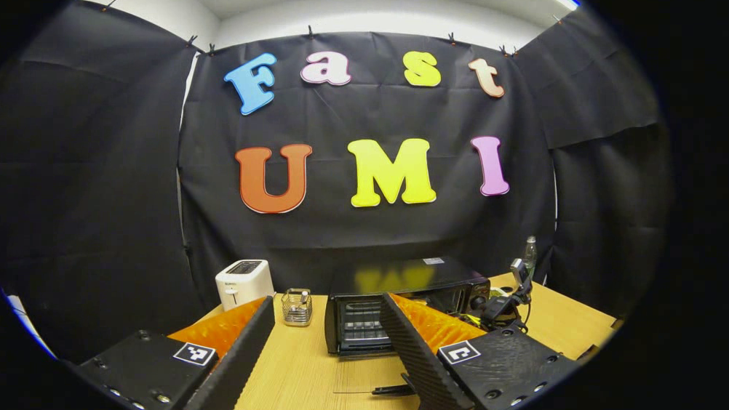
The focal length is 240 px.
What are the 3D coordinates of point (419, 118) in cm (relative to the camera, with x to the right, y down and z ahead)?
(23.8, -39.8, 88.5)

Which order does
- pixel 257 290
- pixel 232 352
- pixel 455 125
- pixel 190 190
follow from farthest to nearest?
pixel 455 125 > pixel 190 190 > pixel 257 290 > pixel 232 352

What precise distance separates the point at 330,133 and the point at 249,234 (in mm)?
537

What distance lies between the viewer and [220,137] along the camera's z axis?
773 mm

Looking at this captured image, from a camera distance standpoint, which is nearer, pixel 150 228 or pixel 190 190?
pixel 150 228

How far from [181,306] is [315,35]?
1.52 meters

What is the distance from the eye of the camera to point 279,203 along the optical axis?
0.81m

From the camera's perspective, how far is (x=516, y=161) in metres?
0.89

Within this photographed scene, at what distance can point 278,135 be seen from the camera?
81.8cm

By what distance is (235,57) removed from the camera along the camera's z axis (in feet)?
2.53

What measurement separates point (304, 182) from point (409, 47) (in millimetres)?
914

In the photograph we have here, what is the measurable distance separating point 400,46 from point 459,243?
1.04 m

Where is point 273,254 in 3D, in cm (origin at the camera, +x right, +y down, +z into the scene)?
(-33.2, 21.0, 79.5)

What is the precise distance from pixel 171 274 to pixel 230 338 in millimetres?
881

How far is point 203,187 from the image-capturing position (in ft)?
2.45

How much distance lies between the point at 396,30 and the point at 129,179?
1.49 meters

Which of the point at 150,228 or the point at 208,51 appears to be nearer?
the point at 150,228

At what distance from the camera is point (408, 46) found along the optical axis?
88.0cm

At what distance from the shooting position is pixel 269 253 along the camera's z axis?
0.79 m

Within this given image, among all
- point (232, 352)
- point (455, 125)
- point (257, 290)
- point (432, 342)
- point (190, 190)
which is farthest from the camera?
point (455, 125)

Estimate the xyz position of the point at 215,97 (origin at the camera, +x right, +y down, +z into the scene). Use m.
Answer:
(-0.639, -0.548, 0.766)

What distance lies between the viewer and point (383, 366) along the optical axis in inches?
14.19

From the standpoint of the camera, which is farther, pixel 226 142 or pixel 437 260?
pixel 226 142
